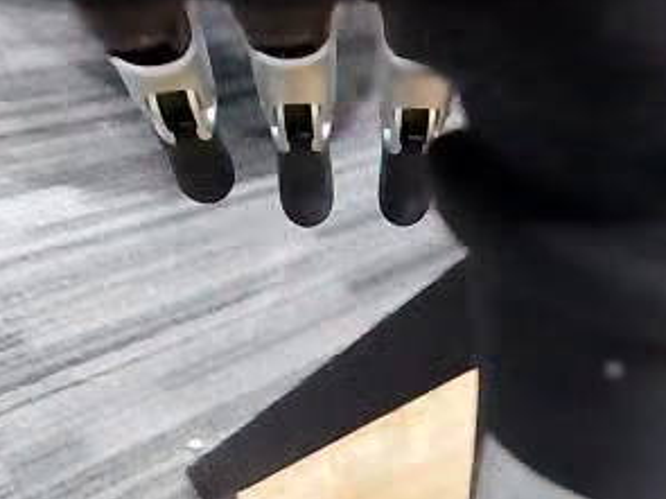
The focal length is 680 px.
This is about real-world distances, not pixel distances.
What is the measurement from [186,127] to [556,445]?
131 millimetres

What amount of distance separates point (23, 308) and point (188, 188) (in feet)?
1.73

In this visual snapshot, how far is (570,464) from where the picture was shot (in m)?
0.06

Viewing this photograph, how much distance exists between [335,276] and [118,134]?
0.28 m

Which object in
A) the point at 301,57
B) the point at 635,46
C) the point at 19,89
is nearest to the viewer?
the point at 635,46

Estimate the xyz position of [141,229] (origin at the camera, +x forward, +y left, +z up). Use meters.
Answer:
(0.745, 0.199, 0.018)

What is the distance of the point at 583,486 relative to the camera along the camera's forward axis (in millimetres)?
63

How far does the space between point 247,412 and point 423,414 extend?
0.41m

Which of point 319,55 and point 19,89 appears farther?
point 19,89

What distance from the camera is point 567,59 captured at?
52 millimetres

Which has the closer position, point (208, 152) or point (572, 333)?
point (572, 333)

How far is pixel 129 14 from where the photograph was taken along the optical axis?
120mm

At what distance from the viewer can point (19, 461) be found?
585 millimetres

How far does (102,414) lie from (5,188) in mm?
244

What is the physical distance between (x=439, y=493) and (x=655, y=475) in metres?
0.27

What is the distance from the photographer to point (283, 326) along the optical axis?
0.75m

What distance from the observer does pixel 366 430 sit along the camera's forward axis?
0.34m

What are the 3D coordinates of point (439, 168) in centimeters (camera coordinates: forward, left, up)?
(6.8, -1.0, 0.8)

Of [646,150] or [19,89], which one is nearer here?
[646,150]

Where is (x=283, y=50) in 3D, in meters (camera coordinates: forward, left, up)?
(0.155, 0.010, 0.040)

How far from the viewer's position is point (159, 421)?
646mm

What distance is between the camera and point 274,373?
716mm

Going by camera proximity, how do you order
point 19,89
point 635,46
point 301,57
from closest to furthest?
point 635,46
point 301,57
point 19,89
